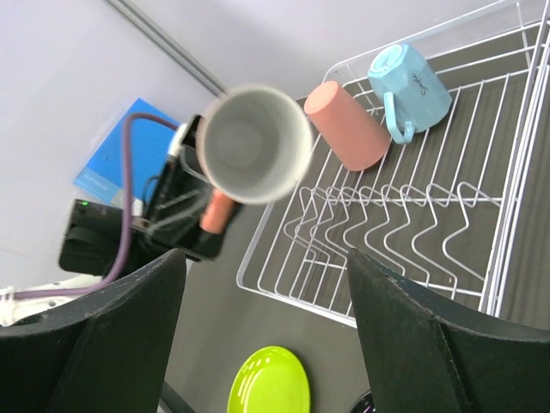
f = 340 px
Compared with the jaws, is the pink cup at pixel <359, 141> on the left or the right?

right

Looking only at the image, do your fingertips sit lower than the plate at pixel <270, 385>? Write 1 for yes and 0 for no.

0

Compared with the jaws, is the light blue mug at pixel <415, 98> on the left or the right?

right

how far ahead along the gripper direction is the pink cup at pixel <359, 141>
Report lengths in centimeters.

approx. 32cm

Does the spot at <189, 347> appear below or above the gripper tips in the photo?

below

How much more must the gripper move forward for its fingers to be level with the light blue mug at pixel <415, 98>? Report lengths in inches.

approx. 13in

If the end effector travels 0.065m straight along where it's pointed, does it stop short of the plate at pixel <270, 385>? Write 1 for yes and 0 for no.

0

